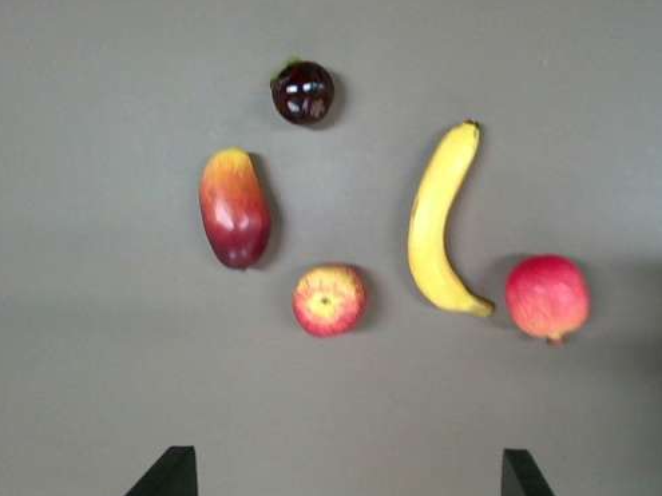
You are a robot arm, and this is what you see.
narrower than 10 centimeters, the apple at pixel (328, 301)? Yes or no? yes
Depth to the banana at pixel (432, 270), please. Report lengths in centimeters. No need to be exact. around 50 centimeters
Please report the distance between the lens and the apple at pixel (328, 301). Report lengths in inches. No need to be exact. around 20 inches
